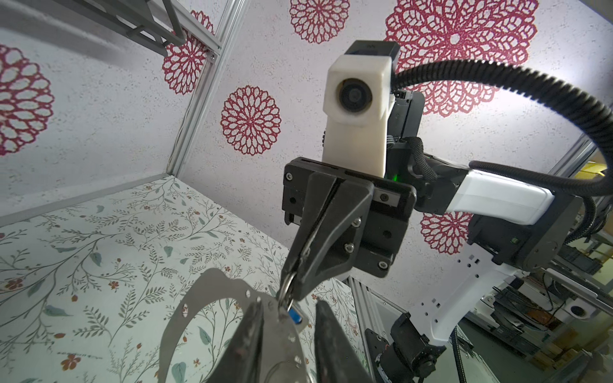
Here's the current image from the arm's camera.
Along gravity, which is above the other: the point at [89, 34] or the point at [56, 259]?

The point at [89, 34].

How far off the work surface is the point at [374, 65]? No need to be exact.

40 centimeters.

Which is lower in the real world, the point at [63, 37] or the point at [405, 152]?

The point at [63, 37].

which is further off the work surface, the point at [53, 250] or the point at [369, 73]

The point at [369, 73].

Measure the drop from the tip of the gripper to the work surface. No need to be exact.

29 centimeters.

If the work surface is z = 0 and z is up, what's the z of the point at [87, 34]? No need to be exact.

29 centimeters.

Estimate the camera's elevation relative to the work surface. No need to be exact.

36 centimeters.

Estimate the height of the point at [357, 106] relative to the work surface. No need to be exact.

38 centimeters.

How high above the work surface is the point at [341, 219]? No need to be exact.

32 centimeters.

